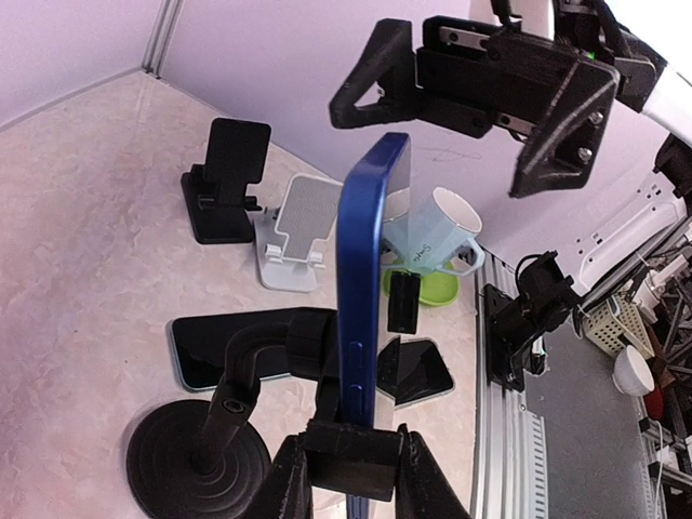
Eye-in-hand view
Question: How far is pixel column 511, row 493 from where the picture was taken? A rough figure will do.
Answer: 36cm

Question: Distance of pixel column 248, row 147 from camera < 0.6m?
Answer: yes

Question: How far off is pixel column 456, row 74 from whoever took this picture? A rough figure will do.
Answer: 20cm

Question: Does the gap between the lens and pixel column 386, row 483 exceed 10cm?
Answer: no

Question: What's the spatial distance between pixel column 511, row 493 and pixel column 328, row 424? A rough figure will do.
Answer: 41cm

